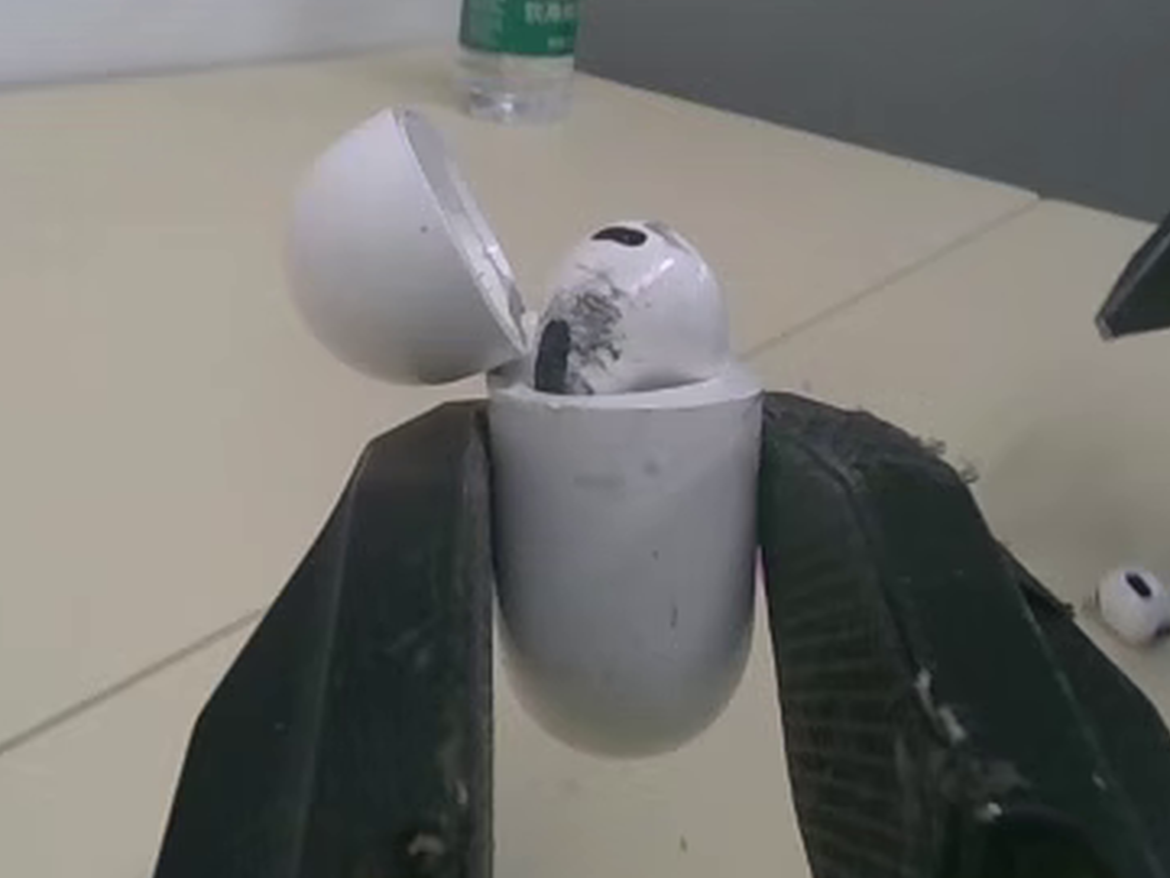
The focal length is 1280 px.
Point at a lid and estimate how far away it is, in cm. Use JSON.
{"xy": [403, 286], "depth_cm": 9.0}
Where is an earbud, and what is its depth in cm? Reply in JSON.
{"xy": [1145, 610], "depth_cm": 27.5}
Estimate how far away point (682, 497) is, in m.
0.09
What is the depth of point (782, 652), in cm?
8.4
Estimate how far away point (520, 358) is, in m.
0.09
